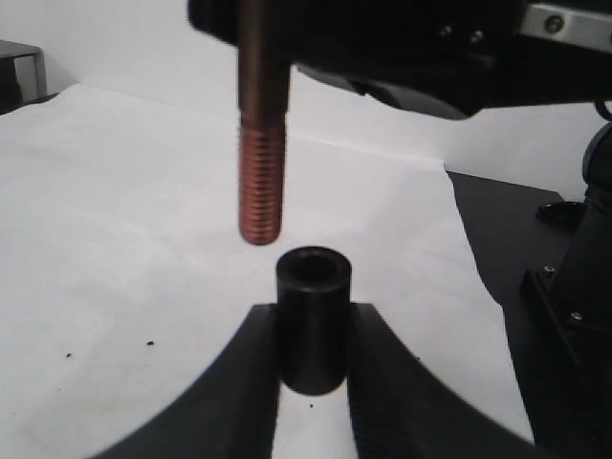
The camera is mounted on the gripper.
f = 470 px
From the viewpoint of this photo, the spot at 126,168 is 50.2 cm away.
Looking at the spot at 170,333 and the spot at 339,273, the camera sits closer to the spot at 339,273.
As the crow flies, the spot at 353,370 to the spot at 518,270 is 39.3 cm.
The camera is separated from the spot at 353,370 by 10.3 cm.
The photo places the spot at 57,65 at a depth of 71.2 cm.
The spot at 518,270 is at a depth of 44.7 cm.
The distance between the lens and the spot at 398,411 is 7.1 cm.
